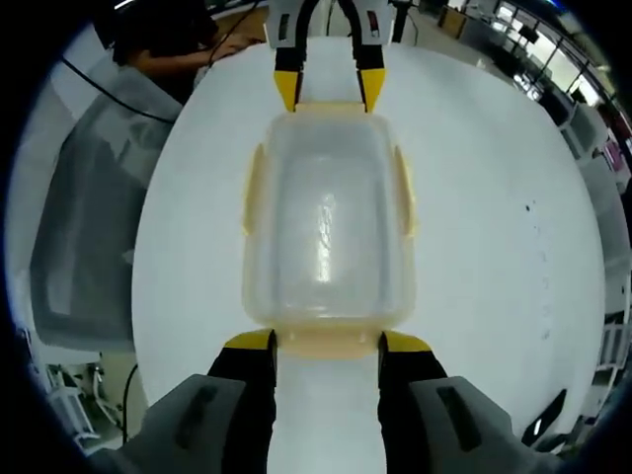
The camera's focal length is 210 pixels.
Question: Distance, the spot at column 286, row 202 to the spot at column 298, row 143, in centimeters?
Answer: 7.9

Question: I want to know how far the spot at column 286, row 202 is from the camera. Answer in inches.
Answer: 8.3

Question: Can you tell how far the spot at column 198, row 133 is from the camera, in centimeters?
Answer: 24.7

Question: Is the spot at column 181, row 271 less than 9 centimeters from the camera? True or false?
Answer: False.

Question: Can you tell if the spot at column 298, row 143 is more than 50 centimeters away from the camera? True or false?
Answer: False.

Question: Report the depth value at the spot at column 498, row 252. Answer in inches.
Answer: 7.6

